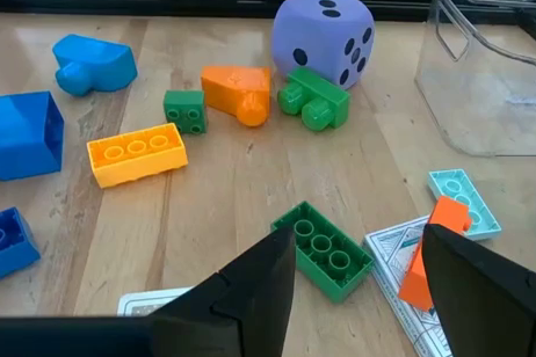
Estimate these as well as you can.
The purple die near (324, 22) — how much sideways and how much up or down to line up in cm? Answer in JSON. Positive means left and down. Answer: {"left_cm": 1.0, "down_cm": -6.6}
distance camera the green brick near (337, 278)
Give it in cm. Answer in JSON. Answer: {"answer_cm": 23.2}
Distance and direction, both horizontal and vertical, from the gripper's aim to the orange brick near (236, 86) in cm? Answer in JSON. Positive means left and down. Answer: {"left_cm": 8.8, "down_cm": -1.3}
